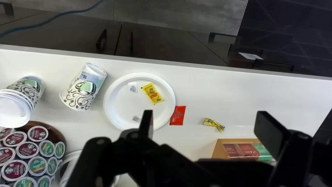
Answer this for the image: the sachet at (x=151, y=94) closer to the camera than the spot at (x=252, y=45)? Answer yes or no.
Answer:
Yes.
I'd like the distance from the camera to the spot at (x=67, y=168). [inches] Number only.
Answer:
25.2
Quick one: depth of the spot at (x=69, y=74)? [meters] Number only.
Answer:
0.537
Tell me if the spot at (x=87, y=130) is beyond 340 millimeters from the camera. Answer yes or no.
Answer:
Yes.
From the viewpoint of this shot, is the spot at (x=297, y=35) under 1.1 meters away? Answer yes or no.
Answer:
No.
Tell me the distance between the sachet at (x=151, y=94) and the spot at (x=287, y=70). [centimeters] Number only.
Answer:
53.2
